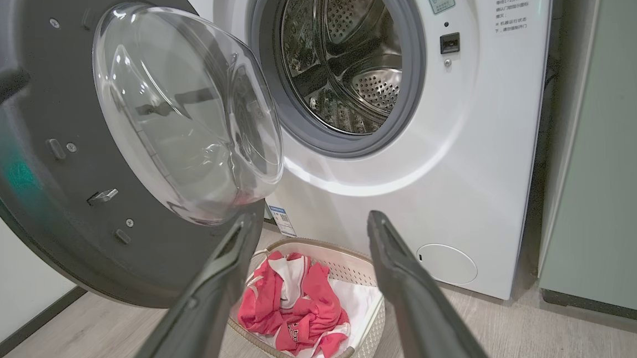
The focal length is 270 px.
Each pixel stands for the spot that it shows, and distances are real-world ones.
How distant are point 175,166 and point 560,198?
1.557 ft

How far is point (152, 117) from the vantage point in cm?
25.2

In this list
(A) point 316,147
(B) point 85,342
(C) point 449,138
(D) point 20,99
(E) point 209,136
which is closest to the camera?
(D) point 20,99

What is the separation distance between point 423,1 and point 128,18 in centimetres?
33.1

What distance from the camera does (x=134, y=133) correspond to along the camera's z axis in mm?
241

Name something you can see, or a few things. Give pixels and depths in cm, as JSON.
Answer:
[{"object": "clothes", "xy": [299, 309], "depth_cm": 47.9}]

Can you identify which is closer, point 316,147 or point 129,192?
point 129,192

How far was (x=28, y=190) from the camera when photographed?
0.554ft

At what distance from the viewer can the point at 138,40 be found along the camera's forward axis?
0.827ft

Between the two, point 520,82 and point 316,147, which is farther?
point 316,147

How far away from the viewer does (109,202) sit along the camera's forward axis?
217mm

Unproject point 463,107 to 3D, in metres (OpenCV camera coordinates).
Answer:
(0.193, -0.095, 0.363)

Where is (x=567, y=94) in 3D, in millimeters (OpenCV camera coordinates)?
(303, -103, 325)

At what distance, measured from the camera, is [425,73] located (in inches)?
14.67

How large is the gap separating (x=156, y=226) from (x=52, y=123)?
0.12m

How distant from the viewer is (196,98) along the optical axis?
28.6cm

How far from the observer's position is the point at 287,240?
24.54 inches

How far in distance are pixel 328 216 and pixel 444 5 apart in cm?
47.1
